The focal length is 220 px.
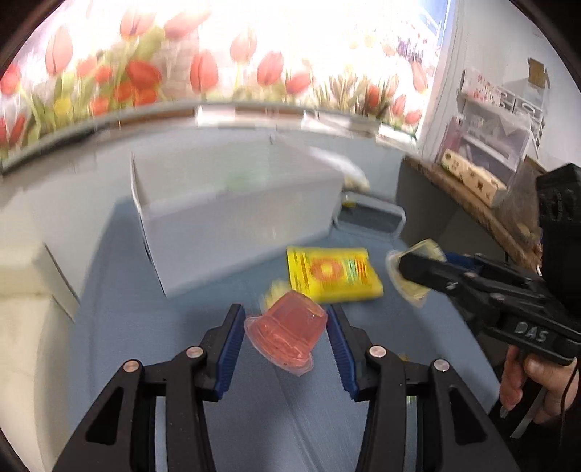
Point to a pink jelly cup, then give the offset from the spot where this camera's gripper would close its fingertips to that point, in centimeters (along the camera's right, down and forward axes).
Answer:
(285, 336), offset (0.0, 0.8, -2.5)

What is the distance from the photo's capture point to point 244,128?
1.506ft

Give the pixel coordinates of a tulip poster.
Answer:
(203, 69)

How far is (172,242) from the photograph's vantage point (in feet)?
0.68

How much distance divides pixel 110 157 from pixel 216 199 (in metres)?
0.42

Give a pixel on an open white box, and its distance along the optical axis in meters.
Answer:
(236, 225), 0.249 meters

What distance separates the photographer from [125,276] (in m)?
0.25

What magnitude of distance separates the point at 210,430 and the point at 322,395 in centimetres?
11.6

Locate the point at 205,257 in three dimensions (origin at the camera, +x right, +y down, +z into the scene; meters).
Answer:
(-0.095, 0.008, 0.250)

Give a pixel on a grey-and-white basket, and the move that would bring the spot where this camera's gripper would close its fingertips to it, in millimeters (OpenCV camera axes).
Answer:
(370,218), offset (157, -96, 263)

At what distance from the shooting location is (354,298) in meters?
0.29

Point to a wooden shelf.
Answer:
(468, 192)

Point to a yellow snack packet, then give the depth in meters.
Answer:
(332, 274), 0.298 meters

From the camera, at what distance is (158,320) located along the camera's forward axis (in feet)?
0.71

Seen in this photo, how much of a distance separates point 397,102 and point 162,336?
84.1 cm

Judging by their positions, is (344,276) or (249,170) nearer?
(344,276)

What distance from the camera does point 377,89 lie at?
0.49 metres

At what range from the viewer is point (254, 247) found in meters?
0.29

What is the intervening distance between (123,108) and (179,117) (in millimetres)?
163

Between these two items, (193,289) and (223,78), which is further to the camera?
(223,78)

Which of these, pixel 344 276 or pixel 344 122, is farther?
pixel 344 122

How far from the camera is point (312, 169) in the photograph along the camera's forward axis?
14.41 inches

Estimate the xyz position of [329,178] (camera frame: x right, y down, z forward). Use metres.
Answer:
(0.060, -0.102, 0.299)
